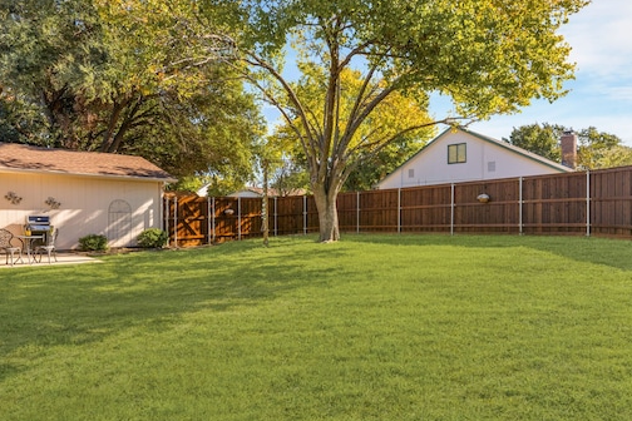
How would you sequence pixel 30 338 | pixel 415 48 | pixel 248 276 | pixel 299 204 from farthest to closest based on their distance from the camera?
1. pixel 299 204
2. pixel 415 48
3. pixel 248 276
4. pixel 30 338

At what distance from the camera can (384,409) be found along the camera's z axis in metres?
3.42

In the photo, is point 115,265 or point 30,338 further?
point 115,265

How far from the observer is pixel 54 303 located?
7322 mm

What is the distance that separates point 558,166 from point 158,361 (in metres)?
23.1

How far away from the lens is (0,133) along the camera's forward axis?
72.4ft

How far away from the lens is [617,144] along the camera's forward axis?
37593 millimetres

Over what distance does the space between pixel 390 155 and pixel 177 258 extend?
23.3 meters

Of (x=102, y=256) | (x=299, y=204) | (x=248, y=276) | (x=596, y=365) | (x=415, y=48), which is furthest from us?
(x=299, y=204)

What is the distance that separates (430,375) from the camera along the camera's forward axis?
3953 millimetres

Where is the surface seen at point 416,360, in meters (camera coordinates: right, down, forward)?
(0.87, 1.29, 4.28)

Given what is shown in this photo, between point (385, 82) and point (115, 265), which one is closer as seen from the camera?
point (115, 265)

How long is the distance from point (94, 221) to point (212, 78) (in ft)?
22.6

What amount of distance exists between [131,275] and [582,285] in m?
8.06

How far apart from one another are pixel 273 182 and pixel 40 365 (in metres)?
38.9

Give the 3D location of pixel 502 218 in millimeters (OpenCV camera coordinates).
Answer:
(6072, 258, 16022)

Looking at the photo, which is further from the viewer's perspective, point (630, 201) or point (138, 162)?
point (138, 162)

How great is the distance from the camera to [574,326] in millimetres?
4995

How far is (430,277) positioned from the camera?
307 inches

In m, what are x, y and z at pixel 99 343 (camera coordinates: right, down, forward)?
(-2.26, 1.39, 5.20)

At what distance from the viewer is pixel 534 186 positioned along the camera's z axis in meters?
14.9

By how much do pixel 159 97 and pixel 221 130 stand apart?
9.63ft

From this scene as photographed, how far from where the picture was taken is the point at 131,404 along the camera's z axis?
3.67 metres
